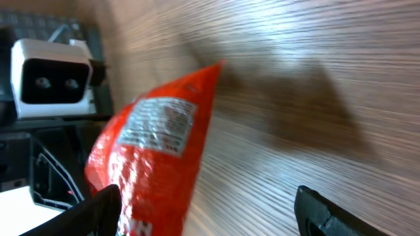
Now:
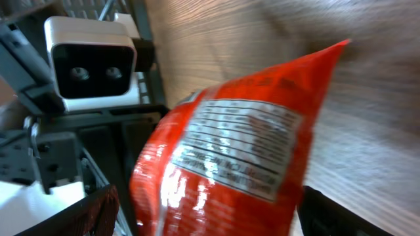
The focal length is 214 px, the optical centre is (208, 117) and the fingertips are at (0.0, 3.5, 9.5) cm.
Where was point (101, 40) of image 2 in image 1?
[64, 58]
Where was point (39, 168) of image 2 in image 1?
out of view
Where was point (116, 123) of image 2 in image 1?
[70, 126]
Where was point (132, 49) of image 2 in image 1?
[89, 66]
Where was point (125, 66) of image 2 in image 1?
[82, 79]
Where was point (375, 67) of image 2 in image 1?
[256, 92]
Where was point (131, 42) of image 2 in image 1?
[88, 62]
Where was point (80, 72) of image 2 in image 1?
[43, 82]
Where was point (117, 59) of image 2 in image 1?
[75, 73]
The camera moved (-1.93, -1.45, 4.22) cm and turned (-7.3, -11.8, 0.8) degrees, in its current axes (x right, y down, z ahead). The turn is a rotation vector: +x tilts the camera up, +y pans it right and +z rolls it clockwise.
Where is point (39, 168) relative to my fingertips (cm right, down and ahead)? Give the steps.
In image 1: out of view, so can't triangulate
Estimated depth ≈ 14.3 cm
Right of the camera ≈ -11.5 cm
Down from the camera ≈ 3.5 cm
Offset = (right, down, depth) - fingertips = (-11.5, 3.5, 14.3) - (0.0, 3.5, 9.5) = (-11.5, 0.0, 4.8) cm
Between the fingers? no
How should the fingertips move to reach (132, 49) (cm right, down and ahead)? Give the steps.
In image 1: (89, 66)
Lens distortion: small
Without the rotation = (89, 66) rotated by (7.3, 11.8, -0.8) degrees = (137, 43)
Parallax in y = 43 - 49 = -6 px, too small to triangulate
Estimated depth ≈ 12.3 cm
Right of the camera = (x - centre x) * depth / focal length = (132 - 208) * 12.3 / 214 = -4.4 cm
Down from the camera = (y - centre y) * depth / focal length = (49 - 117) * 12.3 / 214 = -3.9 cm
Offset = (right, down, depth) - fingertips = (-4.4, -3.9, 12.3) - (0.0, 3.5, 9.5) = (-4.4, -7.4, 2.8) cm
Between the fingers? no
